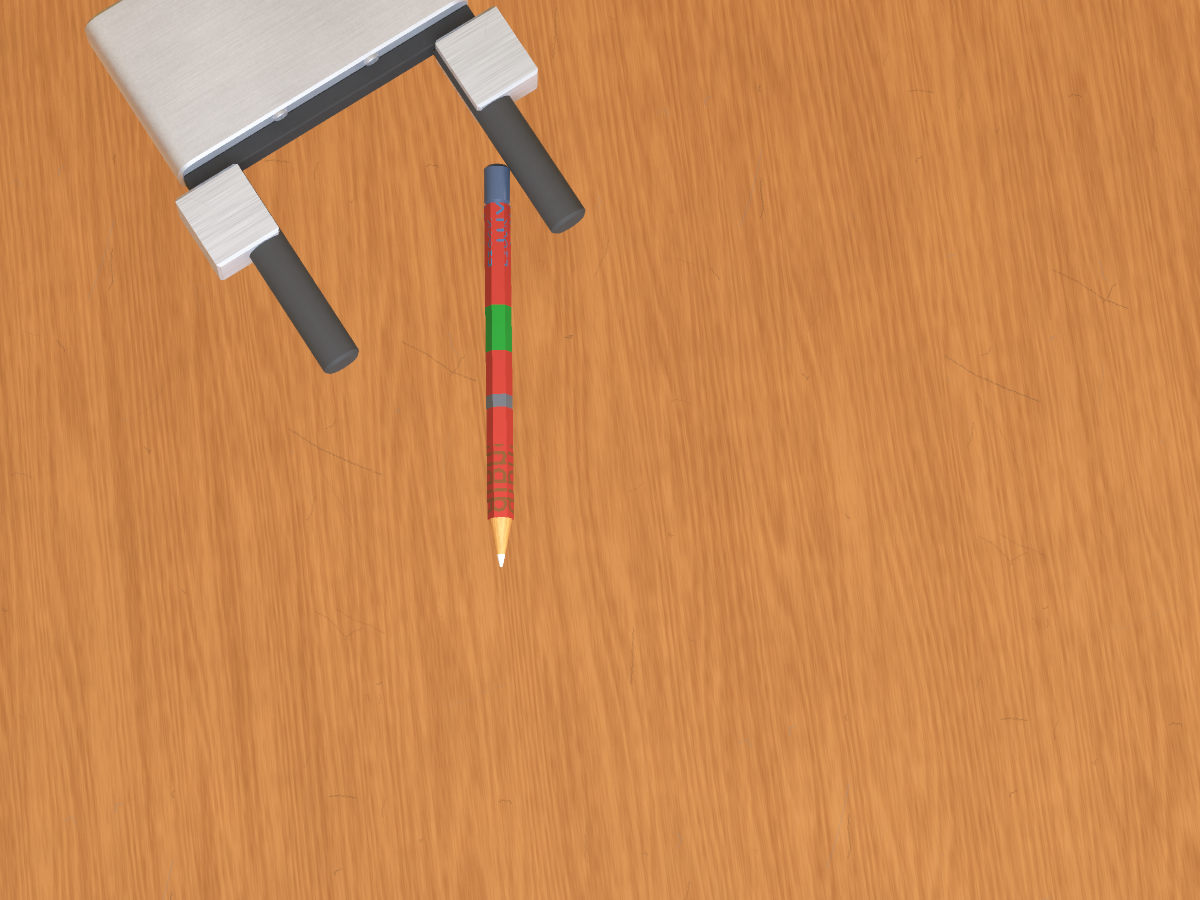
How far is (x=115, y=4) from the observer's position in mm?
1342

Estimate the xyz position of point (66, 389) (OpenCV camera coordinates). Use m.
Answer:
(-0.297, -0.034, 2.359)

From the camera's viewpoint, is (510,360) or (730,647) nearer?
(510,360)

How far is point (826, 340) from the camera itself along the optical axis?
2.371 metres

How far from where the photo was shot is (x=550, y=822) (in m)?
2.294

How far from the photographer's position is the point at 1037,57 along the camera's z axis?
241.9cm

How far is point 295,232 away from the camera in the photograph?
2.386 m

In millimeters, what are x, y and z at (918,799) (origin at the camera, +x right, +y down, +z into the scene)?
(173, 190, 2299)

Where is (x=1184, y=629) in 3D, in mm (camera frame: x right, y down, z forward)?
(321, 99, 2327)

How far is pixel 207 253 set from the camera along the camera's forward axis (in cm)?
133.3

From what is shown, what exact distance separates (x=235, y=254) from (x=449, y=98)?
1090 millimetres

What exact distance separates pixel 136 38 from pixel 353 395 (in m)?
1.025

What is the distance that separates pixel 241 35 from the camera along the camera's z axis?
1341 millimetres

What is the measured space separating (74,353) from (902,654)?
19.29 inches

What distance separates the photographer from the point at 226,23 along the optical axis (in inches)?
52.81

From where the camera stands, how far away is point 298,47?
4.397 feet

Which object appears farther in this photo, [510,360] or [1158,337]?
[1158,337]

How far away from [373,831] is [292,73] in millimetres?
1007

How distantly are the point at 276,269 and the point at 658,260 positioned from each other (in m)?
1.063
